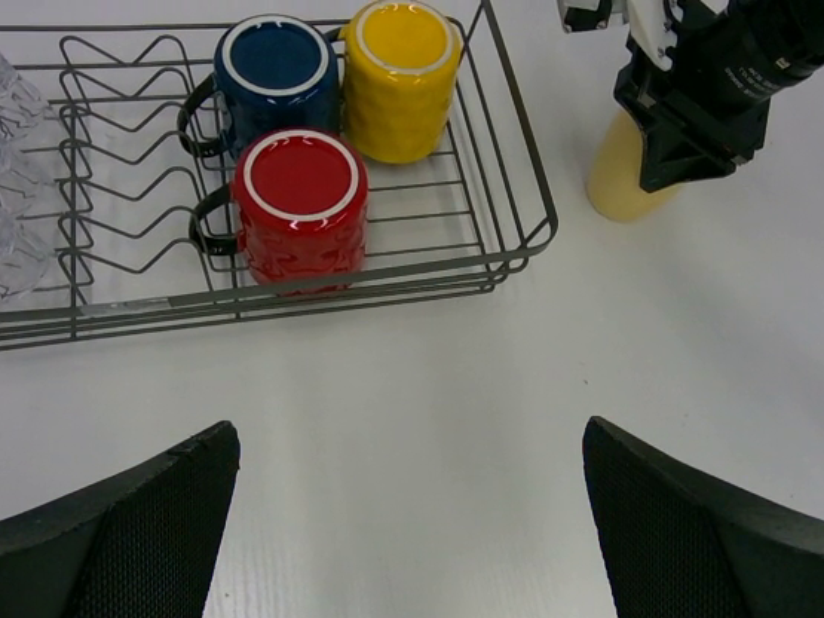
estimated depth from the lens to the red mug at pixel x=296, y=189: 35 cm
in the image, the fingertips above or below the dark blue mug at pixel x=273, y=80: Below
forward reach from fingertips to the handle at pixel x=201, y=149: 32 cm
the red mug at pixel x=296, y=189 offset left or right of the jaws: Left 7 cm
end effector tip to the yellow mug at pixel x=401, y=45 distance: 35 cm
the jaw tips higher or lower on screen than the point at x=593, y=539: Higher
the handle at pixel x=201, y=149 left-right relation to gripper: Left
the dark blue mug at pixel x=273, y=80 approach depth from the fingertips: 30 cm
